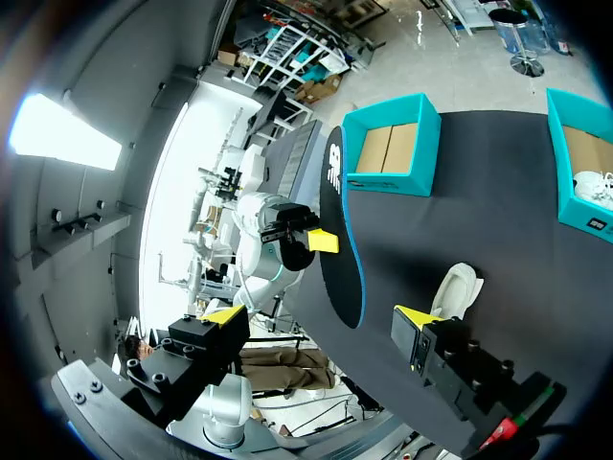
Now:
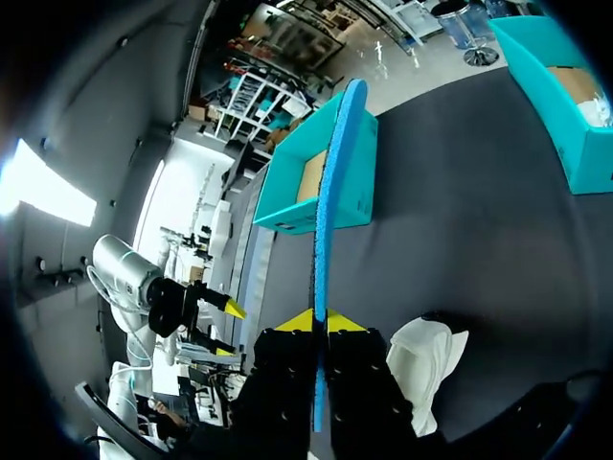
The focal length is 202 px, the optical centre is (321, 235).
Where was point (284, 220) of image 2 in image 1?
[361, 180]
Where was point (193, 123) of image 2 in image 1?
[221, 67]
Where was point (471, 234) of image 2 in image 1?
[494, 222]
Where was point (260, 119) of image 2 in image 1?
[293, 69]
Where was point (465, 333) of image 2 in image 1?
[482, 280]
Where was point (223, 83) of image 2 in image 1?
[260, 33]
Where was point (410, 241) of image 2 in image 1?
[456, 216]
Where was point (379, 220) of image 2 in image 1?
[436, 197]
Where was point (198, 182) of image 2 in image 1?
[225, 125]
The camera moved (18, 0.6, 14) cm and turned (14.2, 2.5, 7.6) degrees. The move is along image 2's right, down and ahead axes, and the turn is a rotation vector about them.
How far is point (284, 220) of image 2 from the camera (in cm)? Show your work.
Match in image 1: (361, 180)
Lens distortion: small
Corrected for the turn = (361, 180) rotated by (-14.2, -2.5, -7.6) degrees = (347, 227)
Disparity in x = 347 - 284 = 63 px
Pixels from centre = 347 - 321 = 26 px
Depth = (focal length * move right - pixels from centre * move ahead) / disparity = (202 * 18 - 26 * 14) / 63 = (3636 - 364) / 63 = 3272 / 63 = 51.9 cm
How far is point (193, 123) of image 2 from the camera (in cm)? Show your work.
Match in image 1: (221, 67)
Lens distortion: too large to triangulate
Depth by eye ≈ 365.5 cm
